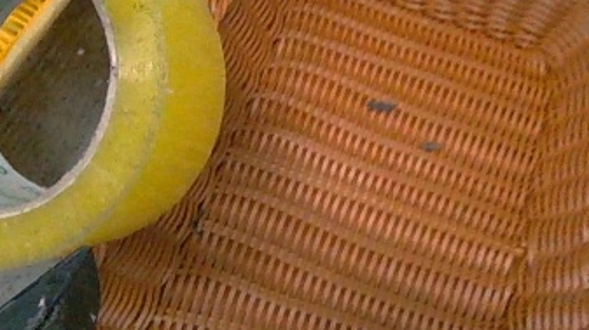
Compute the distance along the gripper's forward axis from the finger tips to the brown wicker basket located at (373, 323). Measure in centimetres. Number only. 16.9
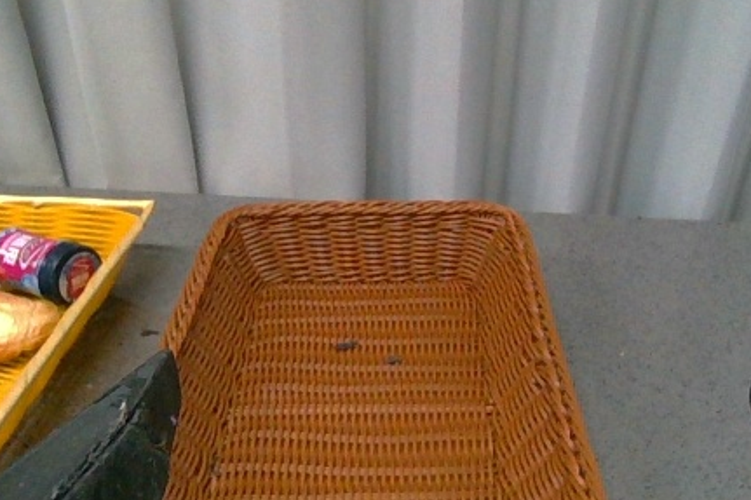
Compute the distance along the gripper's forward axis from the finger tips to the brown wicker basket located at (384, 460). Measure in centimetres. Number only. 20.7
